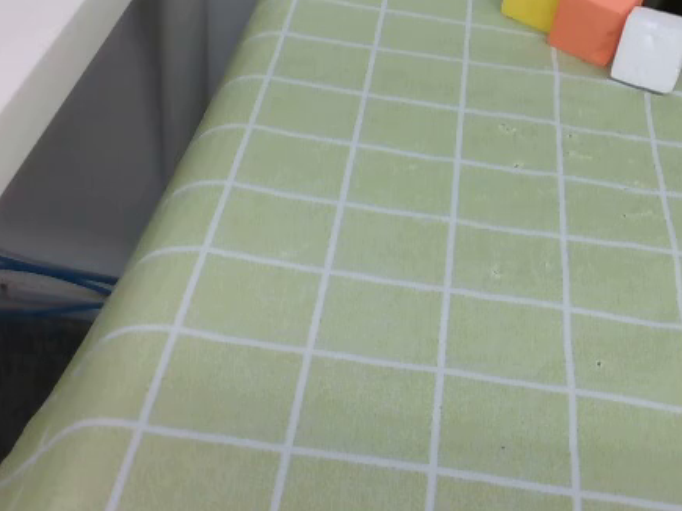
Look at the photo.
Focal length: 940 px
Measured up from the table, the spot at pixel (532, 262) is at 0.0 inches.
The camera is 10.9 inches above the table.
